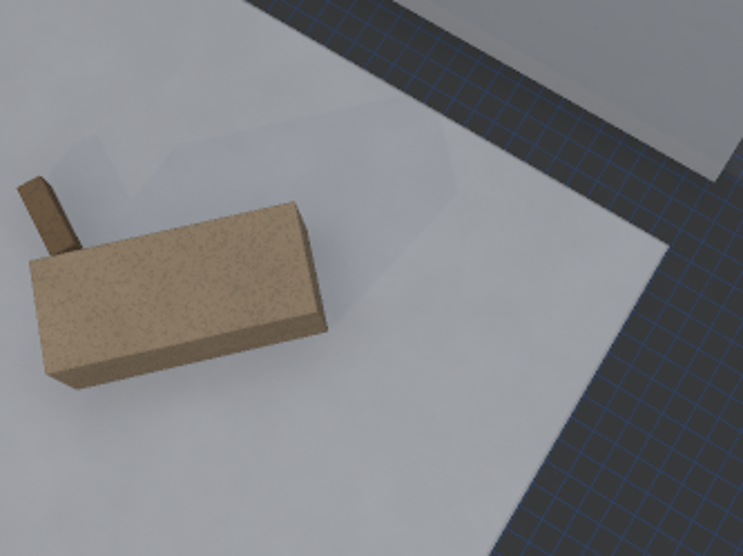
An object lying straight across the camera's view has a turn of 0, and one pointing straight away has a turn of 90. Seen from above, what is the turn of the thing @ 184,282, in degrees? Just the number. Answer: 12
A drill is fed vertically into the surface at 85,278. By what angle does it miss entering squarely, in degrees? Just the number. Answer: 0
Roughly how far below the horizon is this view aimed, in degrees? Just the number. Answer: 77
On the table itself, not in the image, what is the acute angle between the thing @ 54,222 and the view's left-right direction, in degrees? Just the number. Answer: 61
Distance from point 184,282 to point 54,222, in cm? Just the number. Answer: 12
